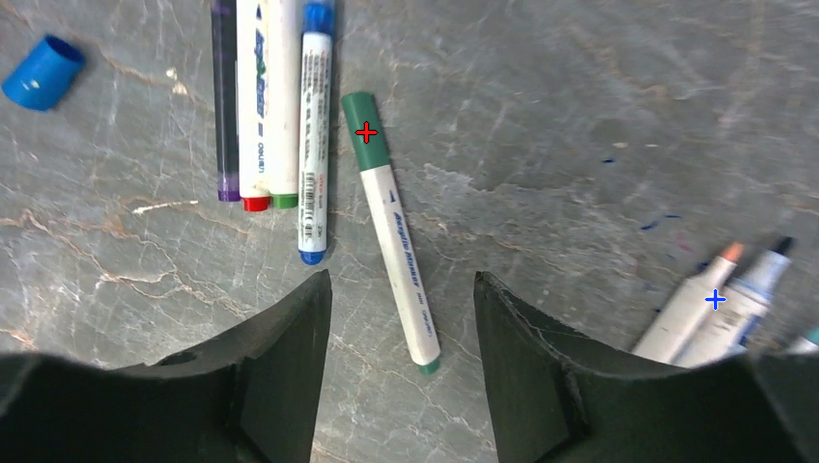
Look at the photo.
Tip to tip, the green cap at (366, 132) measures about 3.1 cm.
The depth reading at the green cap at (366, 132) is 16.7 cm.
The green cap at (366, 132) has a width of 1.3 cm.
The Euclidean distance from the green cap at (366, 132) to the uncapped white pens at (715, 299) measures 15.2 cm.
